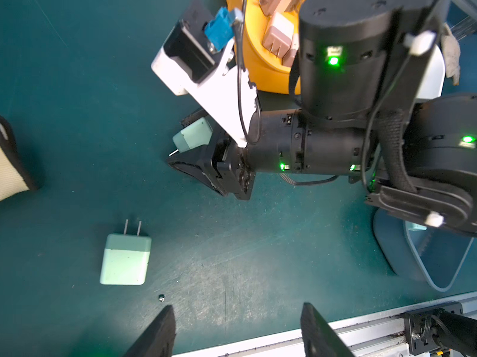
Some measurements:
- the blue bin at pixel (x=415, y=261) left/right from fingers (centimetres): right: 29.0
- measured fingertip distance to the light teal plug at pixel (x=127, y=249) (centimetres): 15.3
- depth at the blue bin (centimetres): 32.7
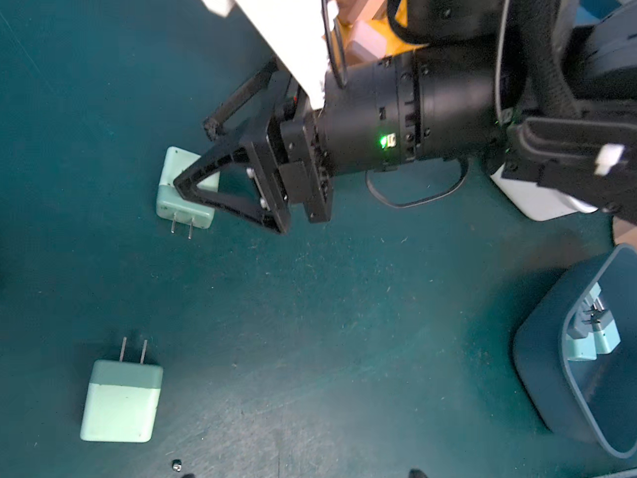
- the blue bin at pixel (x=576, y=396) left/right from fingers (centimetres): right: 27.7
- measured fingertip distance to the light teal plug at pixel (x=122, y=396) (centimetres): 15.9
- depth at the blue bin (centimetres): 33.5
